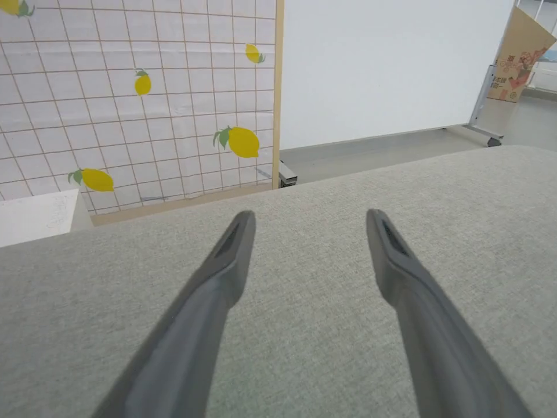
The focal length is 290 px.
<question>Say how much deeper point <372, 190> sits than point <47, 275>.</question>
<answer>87 mm</answer>
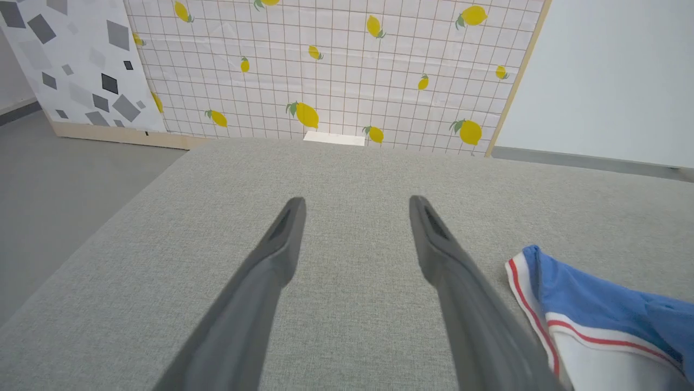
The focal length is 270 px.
<question>Say how much deeper point <619, 106> sits than point <423, 334>.</question>
<answer>701 mm</answer>
